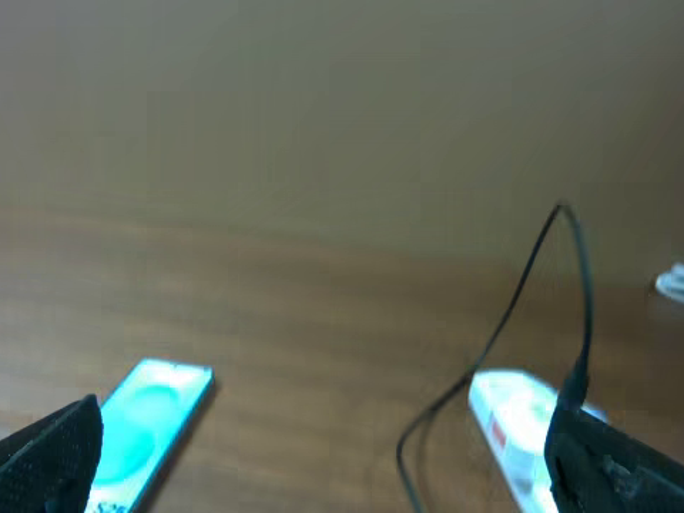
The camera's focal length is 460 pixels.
(1) Point (271, 180) is how far from the camera?
A. 203.6 centimetres B. 112.3 centimetres C. 34.2 centimetres D. 62.0 centimetres
Solution: D
(2) Tell me the distance from the camera to point (371, 163).
A. 119.7 centimetres B. 29.2 centimetres C. 59.1 centimetres D. 242.3 centimetres
Solution: C
(3) How far from the camera would you say point (395, 180) is?
A. 59.5 centimetres B. 116.8 centimetres
Solution: A
